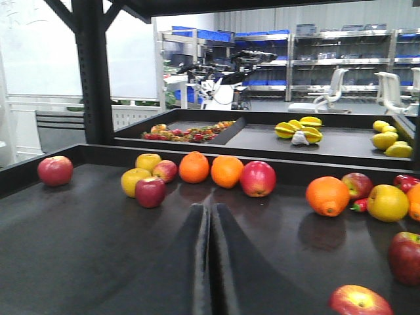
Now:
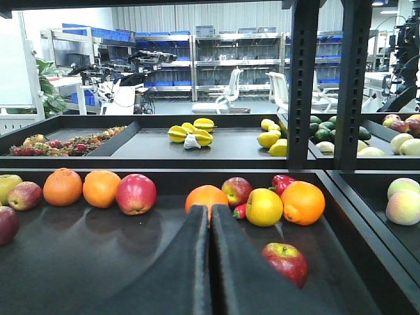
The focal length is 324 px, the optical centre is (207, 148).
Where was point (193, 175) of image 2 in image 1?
[309, 167]
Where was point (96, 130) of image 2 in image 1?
[207, 123]
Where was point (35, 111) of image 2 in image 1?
[158, 104]
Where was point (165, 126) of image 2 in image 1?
[269, 122]
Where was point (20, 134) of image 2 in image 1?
[147, 123]
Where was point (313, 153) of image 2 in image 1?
out of view
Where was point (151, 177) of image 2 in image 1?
[271, 165]
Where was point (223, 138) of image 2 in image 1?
[332, 137]
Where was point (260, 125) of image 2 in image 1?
[372, 126]
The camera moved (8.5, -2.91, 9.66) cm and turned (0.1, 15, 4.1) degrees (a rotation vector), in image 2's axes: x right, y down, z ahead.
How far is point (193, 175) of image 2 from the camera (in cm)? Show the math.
Same point in image 1: (309, 167)
Lens distortion: small
With the camera's turn undone = (309, 167) rotated by (-0.1, -15, -4.1) degrees = (222, 163)
Parallax in x = 222 - 193 = 29 px
Pixels from centre = 222 - 207 = 15 px
Depth = (focal length · move right - pixels from centre · move ahead) / parallax = (324 · 8.5 - 15 · 9.66) / 29 = (2754 - 144.9) / 29 = 2609.1 / 29 = 90.0 cm
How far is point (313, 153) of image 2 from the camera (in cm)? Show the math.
Same point in image 1: out of view, so can't triangulate
Estimated depth ≈ 99.7 cm
